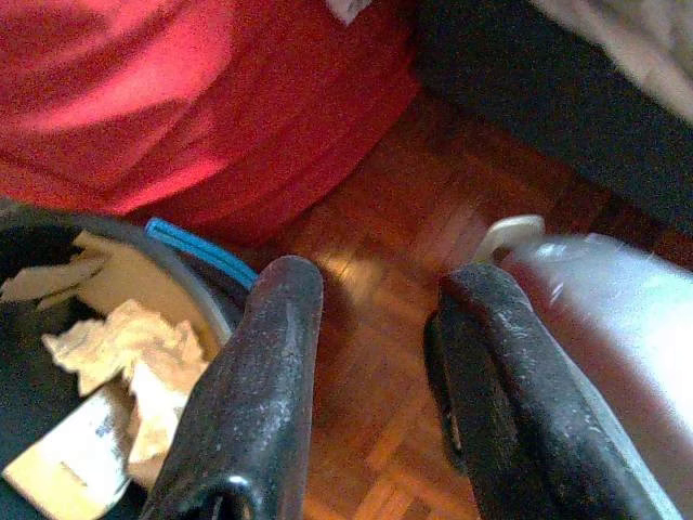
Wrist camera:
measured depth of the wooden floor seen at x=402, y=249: 0.540 m
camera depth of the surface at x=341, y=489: 0.540 m
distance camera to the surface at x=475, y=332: 0.076 m
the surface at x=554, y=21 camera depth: 0.303 m
